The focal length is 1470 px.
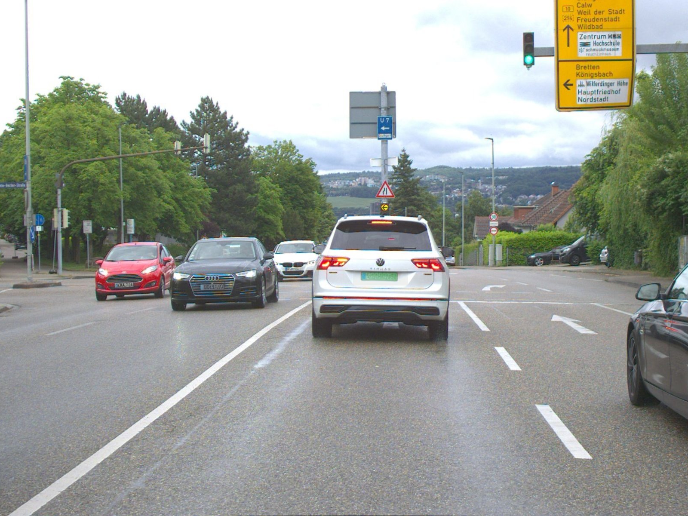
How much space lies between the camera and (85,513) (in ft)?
26.1

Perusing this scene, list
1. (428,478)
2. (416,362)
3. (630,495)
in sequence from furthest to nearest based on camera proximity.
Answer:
(416,362) → (428,478) → (630,495)

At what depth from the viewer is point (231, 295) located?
2865 centimetres

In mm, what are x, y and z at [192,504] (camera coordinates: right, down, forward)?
(-842, 1365, 8221)

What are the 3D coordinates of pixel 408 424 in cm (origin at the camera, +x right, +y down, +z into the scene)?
(50, 129, 1151)

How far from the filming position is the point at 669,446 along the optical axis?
34.6 feet

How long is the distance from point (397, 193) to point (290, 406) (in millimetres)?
50658

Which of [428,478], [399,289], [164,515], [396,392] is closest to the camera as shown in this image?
[164,515]

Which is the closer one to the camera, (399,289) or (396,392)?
(396,392)

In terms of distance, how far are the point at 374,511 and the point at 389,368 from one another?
25.4 ft

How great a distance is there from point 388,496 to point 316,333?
12621 millimetres

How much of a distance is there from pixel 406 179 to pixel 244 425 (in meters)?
51.8

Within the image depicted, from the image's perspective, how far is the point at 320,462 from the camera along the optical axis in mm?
9587

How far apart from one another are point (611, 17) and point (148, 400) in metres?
25.7

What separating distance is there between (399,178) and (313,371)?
47.4 m

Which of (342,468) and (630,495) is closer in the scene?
(630,495)

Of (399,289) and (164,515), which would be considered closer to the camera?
(164,515)

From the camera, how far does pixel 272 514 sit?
7961mm

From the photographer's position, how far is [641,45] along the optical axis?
36299mm

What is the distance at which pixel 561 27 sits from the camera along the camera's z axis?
3643cm

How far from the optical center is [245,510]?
26.3 ft

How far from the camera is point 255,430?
11.1 m

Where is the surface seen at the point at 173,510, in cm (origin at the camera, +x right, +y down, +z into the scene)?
(-93, 137, 806)
